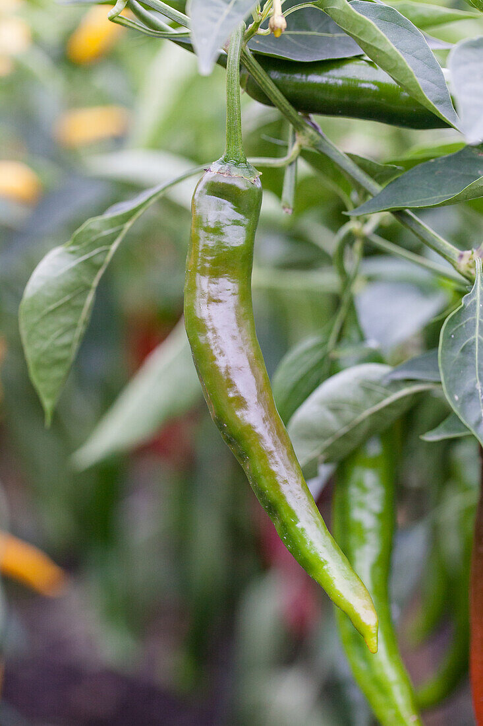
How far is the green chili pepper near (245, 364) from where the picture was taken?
Somewhere near 26.9 cm.
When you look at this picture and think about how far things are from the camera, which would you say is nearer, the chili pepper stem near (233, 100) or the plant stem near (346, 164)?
It's the chili pepper stem.
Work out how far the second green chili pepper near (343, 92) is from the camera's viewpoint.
Maybe 28.6 cm.
